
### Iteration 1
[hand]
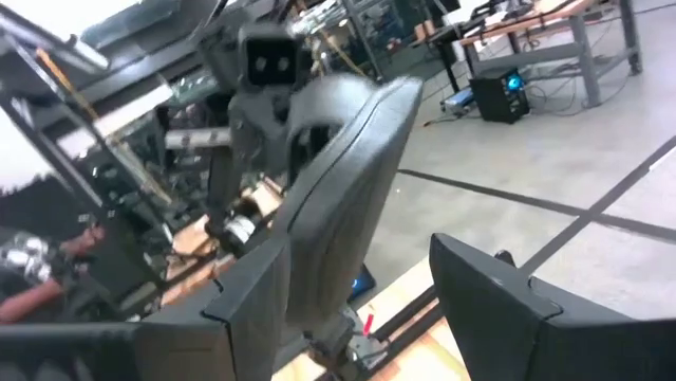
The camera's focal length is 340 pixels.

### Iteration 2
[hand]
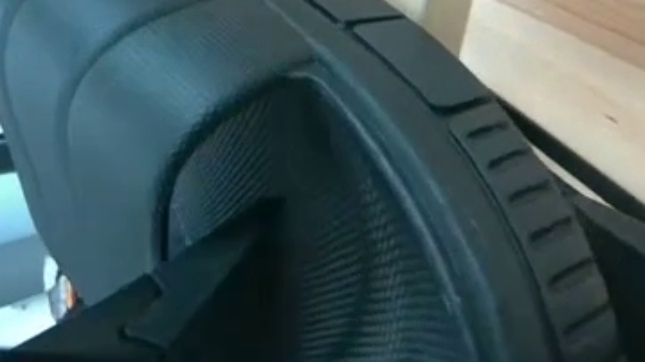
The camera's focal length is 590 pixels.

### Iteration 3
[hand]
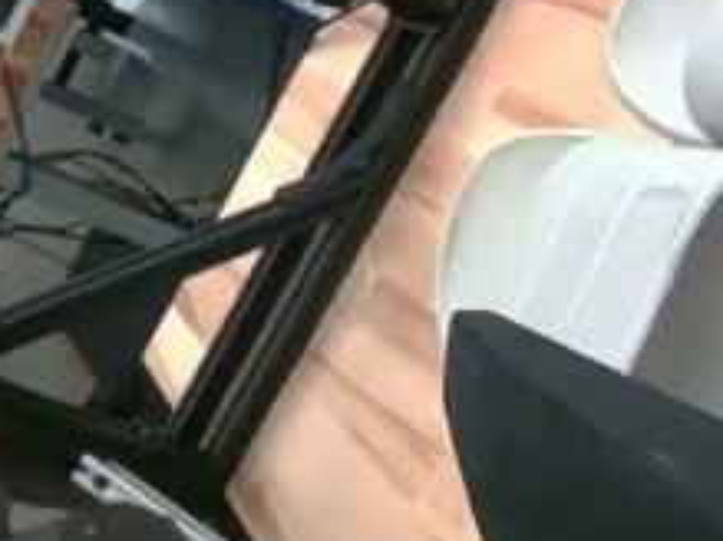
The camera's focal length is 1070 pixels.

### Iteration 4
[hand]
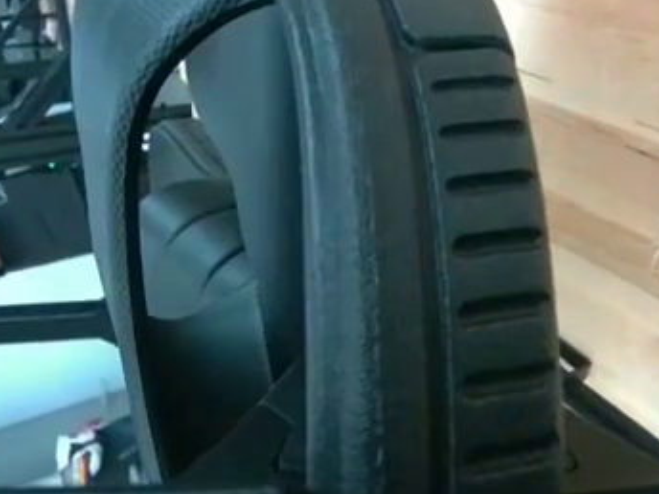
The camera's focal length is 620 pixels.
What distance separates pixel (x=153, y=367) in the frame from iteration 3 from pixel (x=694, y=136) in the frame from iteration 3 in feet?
about 2.1ft
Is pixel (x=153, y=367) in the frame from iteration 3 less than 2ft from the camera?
no
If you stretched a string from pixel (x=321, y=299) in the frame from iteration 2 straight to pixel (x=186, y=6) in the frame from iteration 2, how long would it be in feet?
about 0.2ft
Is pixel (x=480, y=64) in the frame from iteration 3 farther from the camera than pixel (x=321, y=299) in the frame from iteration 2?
yes
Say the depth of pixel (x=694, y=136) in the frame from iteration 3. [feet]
about 1.0ft
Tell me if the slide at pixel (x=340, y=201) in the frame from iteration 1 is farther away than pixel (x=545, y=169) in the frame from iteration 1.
no
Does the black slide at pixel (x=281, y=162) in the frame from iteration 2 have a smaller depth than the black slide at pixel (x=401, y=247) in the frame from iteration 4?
no
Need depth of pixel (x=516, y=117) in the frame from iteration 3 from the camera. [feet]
about 2.1ft
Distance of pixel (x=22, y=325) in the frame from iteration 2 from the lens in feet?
about 12.1ft
